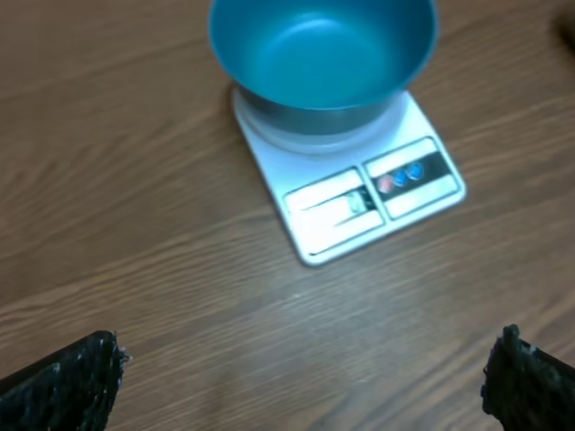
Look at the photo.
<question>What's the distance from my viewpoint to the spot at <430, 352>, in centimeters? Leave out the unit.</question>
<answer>29</answer>
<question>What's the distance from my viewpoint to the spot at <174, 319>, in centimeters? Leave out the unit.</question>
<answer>31</answer>
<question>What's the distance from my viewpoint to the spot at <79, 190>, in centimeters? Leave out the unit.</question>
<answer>36</answer>
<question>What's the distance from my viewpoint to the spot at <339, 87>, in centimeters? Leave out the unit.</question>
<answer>33</answer>
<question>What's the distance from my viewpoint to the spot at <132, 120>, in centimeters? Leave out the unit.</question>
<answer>38</answer>
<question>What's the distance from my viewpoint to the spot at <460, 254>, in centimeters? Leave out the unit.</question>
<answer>32</answer>
